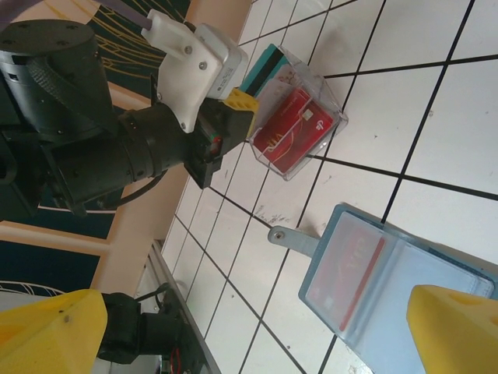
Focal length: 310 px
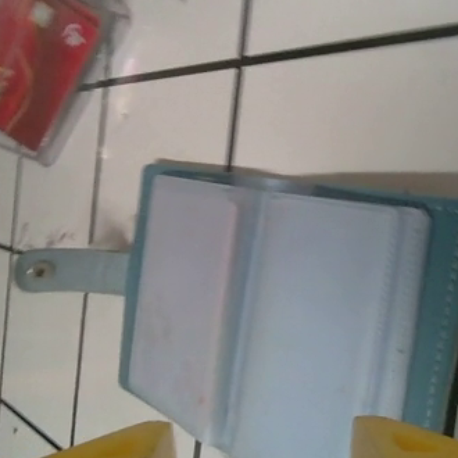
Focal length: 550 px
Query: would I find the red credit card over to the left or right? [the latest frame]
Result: left
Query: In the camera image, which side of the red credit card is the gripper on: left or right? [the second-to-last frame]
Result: left
